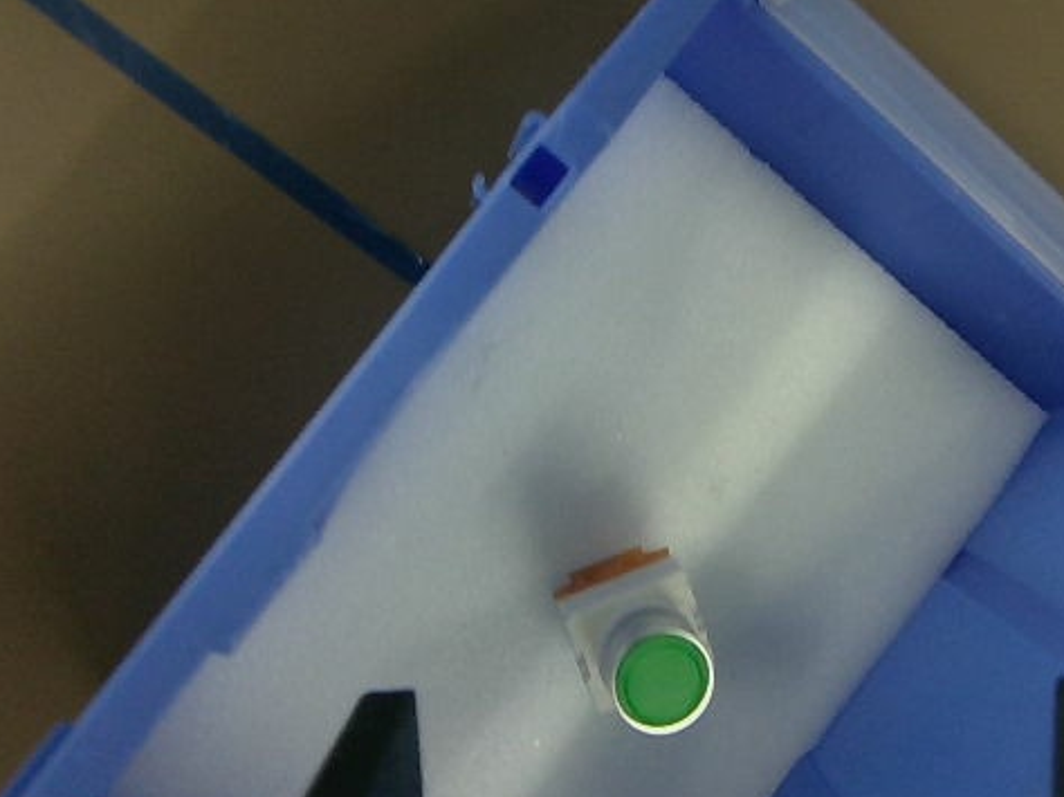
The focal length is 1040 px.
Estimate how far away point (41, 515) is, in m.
0.325
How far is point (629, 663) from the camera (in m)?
0.302
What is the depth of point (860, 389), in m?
0.357
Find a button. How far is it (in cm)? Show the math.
Position in the image: (661, 672)
Opposite edges: (613, 682), (710, 682)
Size in pixels = 710 − 613 = 97 px
Physical size ≈ 2.8 cm
Depth = focal length × physical size ÷ size in pixels = 1040 × 2.8 ÷ 97 = 30.0 cm
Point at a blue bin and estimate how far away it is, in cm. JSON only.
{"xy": [916, 230], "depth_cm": 32.6}
